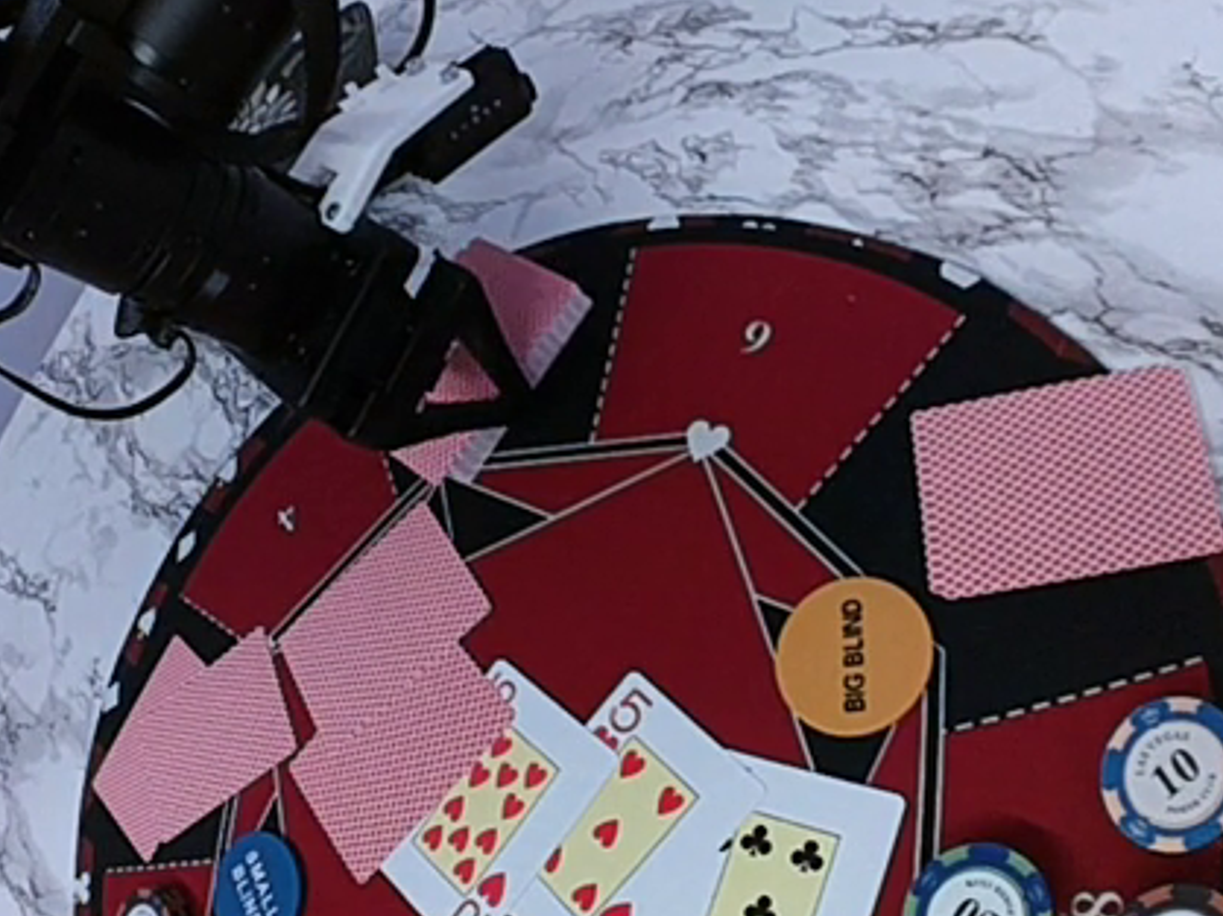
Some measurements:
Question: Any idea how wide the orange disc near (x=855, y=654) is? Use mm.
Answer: 47 millimeters

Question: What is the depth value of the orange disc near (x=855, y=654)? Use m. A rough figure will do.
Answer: 0.29 meters

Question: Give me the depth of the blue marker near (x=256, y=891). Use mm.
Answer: 352 millimeters

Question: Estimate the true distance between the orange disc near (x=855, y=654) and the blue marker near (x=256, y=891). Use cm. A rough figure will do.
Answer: 24 centimeters

